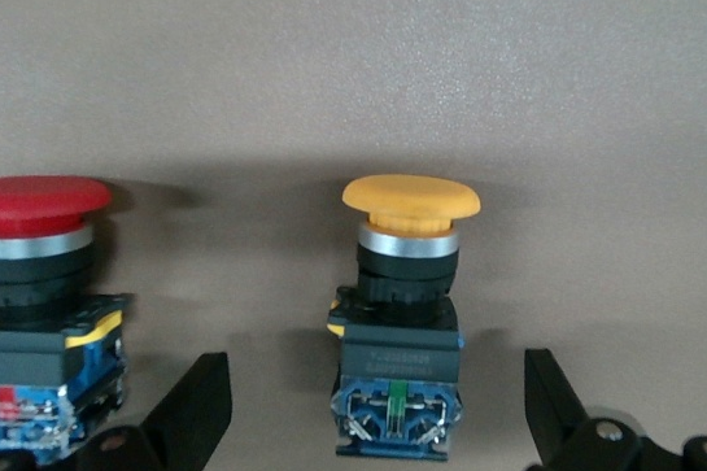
Prompt: Someone sharing the camera's viewpoint is told to glance toward the red-capped button at pixel (34, 206). With 12 o'clock straight ahead, should they glance nearer 9 o'clock or 3 o'clock?
Response: 9 o'clock

Prompt: Say the red-capped button at pixel (34, 206) is blown leftward. Does it drift toward the middle or the edge of the image?
Response: The edge

